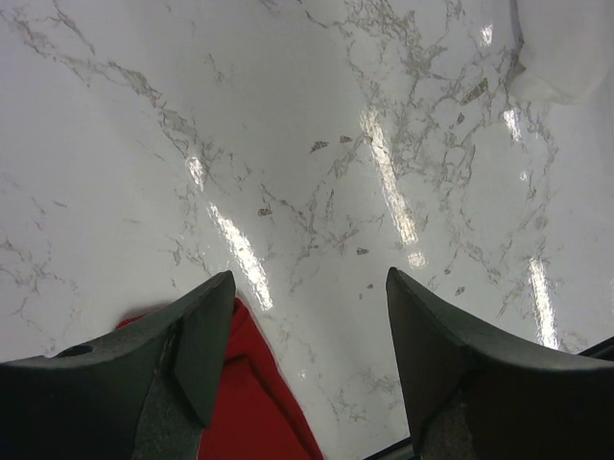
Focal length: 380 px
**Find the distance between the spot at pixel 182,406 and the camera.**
Estimated at 3.7 in.

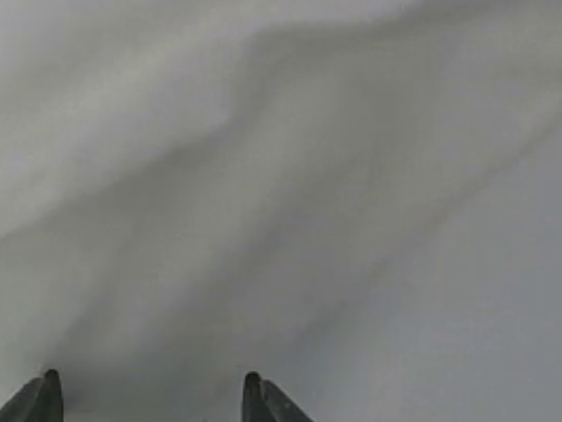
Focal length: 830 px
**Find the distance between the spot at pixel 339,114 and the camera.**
Estimated at 6.2 in.

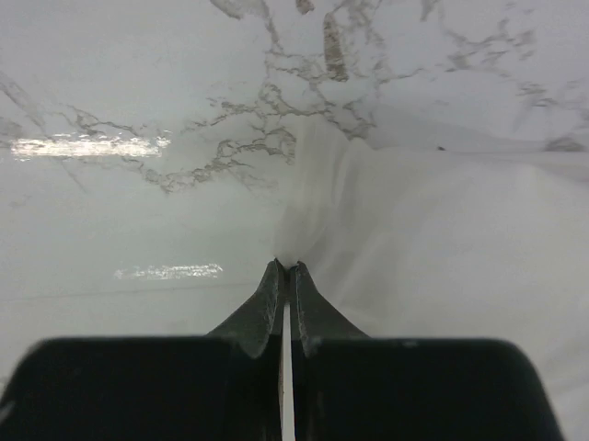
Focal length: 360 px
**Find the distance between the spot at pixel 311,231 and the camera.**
Estimated at 7.0 in.

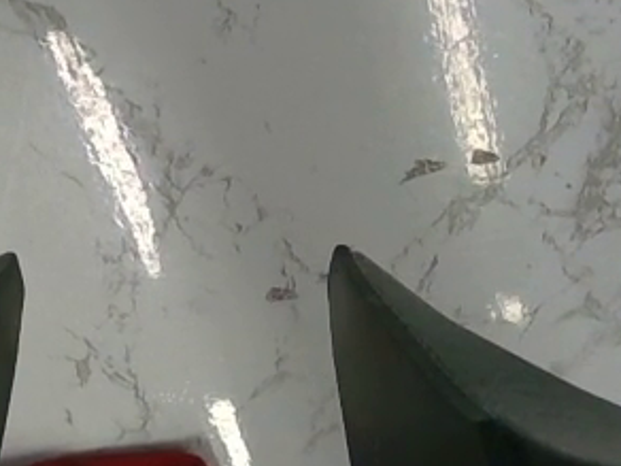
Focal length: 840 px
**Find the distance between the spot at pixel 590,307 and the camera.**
Estimated at 12.6 in.

